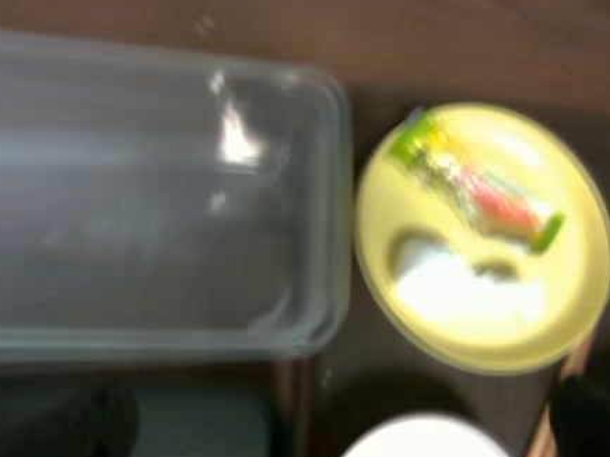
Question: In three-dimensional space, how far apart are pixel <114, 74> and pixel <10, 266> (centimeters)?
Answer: 13.6

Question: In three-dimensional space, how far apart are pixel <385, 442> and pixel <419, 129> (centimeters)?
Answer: 19.6

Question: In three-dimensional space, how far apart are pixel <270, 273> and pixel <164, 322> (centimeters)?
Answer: 6.9

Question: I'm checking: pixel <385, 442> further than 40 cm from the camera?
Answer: No.

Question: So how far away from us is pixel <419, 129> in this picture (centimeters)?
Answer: 30.4

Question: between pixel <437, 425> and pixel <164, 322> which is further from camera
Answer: pixel <164, 322>

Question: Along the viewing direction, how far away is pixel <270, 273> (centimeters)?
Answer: 28.9

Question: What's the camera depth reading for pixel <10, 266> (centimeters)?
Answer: 27.9

